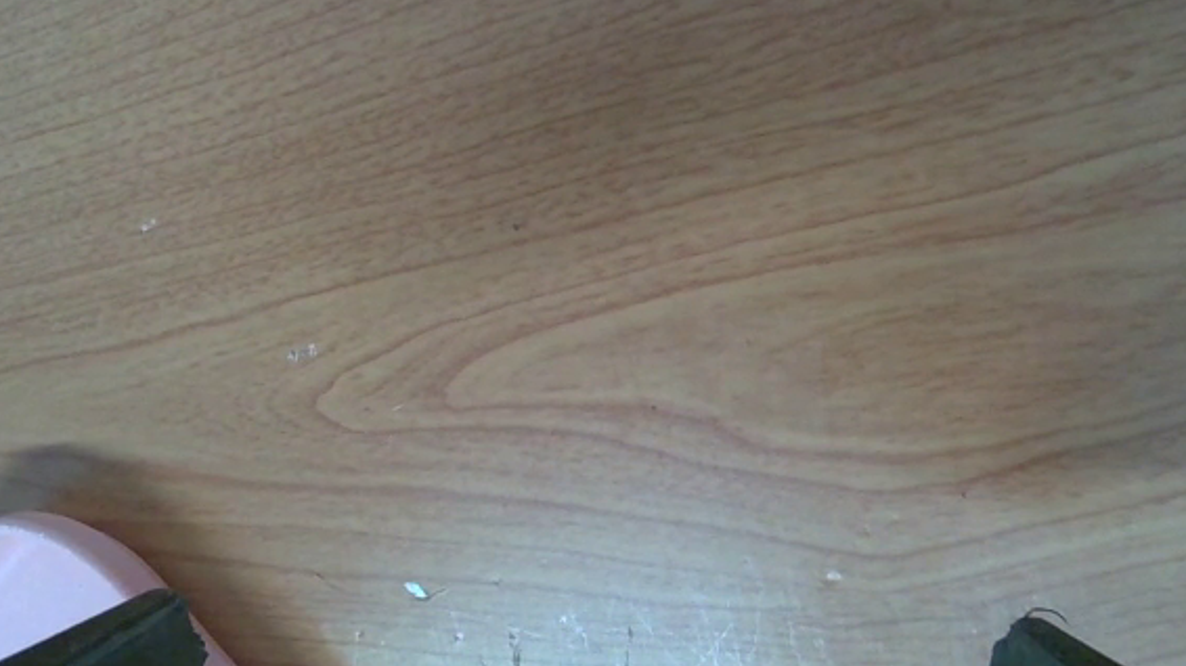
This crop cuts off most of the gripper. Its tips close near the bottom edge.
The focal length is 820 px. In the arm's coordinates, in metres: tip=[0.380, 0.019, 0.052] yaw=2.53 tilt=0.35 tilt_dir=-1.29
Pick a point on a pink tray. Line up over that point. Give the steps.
Pink tray: pixel (15, 579)
Going straight down, the gripper lands at: (673, 515)
Error right in the image ≈ -0.142 m
Error up in the image ≈ -0.031 m
Image right, in the arm's axes = (cos(yaw), sin(yaw)) = (cos(2.53), sin(2.53)) = (-0.819, 0.574)
Image up, in the arm's axes = (-sin(yaw), cos(yaw)) = (-0.574, -0.819)
Move = error right × image right + error up × image up = -0.142 × (-0.819, 0.574) + (-0.031) × (-0.574, -0.819) = (0.134, -0.056) m
New position = tip + move = (0.380, 0.019) + (0.134, -0.056) = (0.514, -0.037) m
Length of the move = √(0.134² + (-0.056)²) = 0.145 m
Lined up to begin with (within 0.02 m)? 0.145 ≥ 0.02, so no
